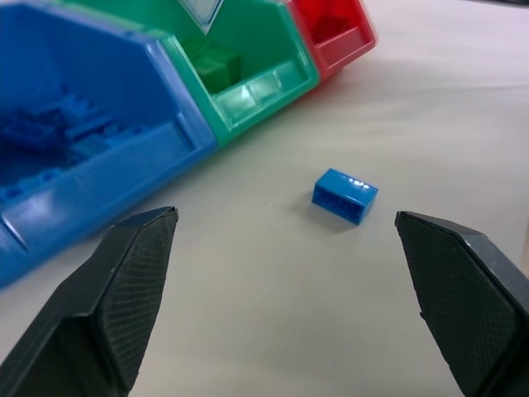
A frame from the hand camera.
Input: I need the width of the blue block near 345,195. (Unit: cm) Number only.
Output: 3
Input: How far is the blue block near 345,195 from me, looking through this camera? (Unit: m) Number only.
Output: 0.18
